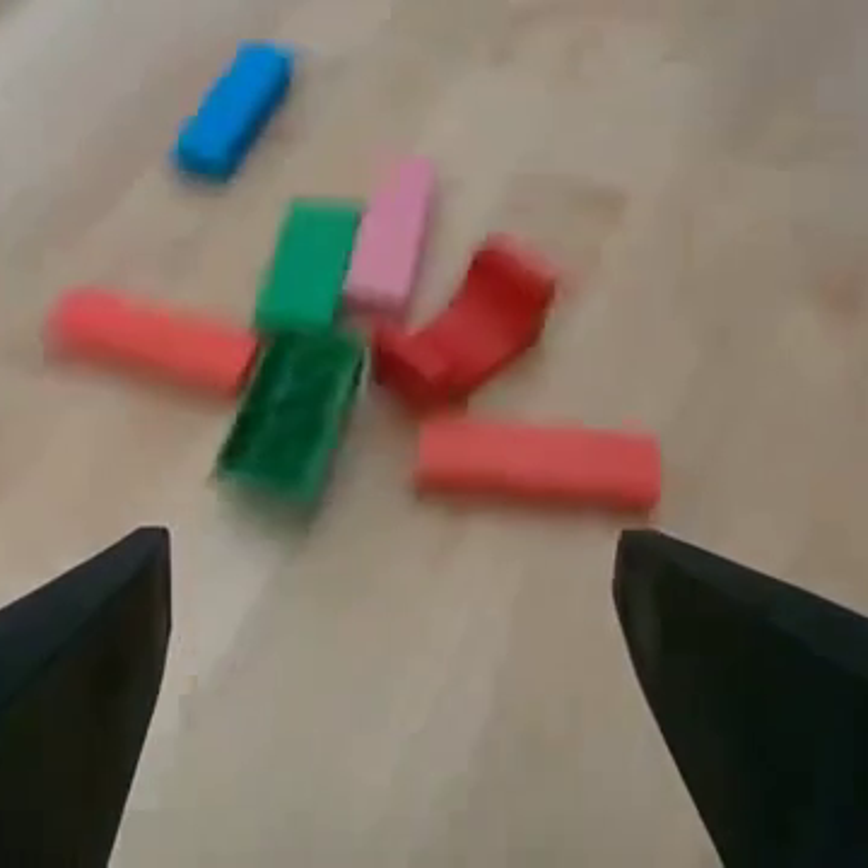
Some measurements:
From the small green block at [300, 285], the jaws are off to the right as seen in the photo.
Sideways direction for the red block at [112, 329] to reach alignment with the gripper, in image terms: right.
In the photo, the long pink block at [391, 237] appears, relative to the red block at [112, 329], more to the right.
